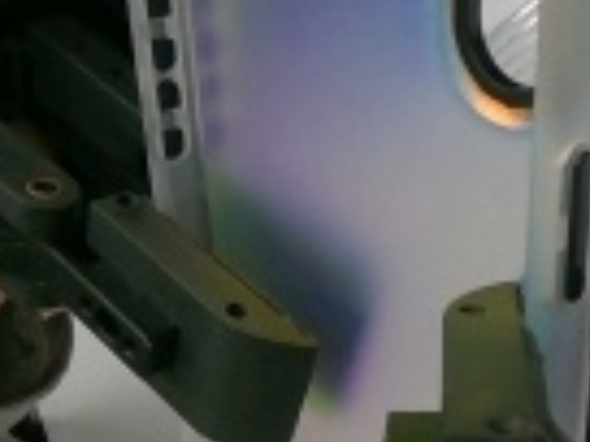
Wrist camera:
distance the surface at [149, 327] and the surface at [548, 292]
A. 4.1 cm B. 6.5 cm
B. 6.5 cm
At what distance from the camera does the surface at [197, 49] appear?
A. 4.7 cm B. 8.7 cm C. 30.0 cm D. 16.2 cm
D. 16.2 cm
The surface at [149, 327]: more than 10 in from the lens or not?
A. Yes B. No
B. No
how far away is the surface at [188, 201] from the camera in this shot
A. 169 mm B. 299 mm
A. 169 mm
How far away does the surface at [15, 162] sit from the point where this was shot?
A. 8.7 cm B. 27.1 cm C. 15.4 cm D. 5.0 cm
C. 15.4 cm
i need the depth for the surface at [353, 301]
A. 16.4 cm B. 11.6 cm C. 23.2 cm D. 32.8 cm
A. 16.4 cm
